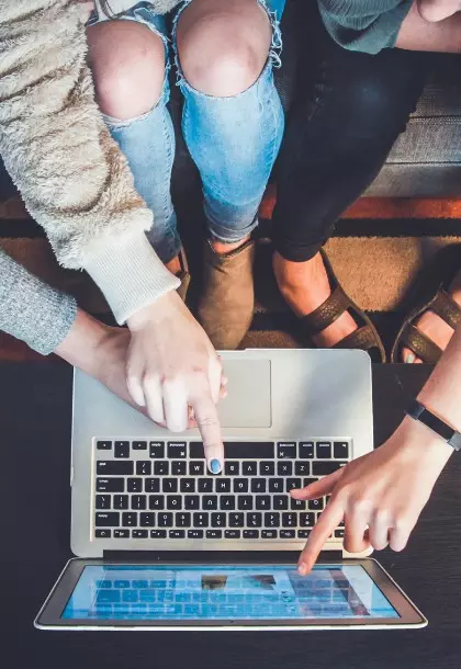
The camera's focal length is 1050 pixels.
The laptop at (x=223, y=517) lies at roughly 111.8 centimetres from the camera.
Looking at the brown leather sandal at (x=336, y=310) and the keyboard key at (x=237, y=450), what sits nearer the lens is the keyboard key.
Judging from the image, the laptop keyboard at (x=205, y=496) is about 27.2 centimetres long.
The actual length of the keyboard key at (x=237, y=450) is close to 8.8 centimetres.
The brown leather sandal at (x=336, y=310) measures 8.4 centimetres across.
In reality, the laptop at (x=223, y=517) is 29.9 centimetres wide.
